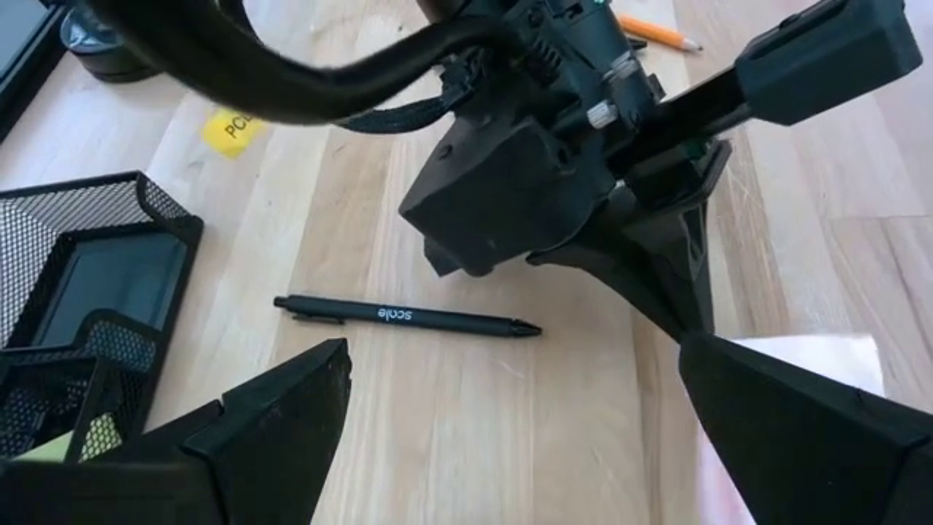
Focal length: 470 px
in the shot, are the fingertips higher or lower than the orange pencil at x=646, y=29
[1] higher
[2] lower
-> [2]
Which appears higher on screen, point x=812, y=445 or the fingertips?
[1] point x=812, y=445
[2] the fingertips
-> [2]
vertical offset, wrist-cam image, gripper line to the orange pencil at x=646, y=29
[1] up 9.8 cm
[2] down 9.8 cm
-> [1]
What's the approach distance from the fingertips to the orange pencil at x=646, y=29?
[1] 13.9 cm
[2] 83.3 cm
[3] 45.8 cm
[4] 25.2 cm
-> [4]
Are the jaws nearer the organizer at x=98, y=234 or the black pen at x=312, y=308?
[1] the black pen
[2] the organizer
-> [1]
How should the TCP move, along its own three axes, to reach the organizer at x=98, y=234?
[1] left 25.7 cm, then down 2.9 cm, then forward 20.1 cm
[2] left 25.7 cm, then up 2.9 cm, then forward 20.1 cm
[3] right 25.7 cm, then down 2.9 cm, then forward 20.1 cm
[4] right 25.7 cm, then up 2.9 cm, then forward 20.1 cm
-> [1]
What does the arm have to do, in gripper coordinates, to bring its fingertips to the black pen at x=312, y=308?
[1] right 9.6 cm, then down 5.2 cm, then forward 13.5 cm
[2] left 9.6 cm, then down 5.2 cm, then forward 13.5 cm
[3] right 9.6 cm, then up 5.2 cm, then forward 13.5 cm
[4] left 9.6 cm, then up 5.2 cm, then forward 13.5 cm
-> [2]
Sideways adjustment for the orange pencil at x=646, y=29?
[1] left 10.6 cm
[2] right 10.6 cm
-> [2]
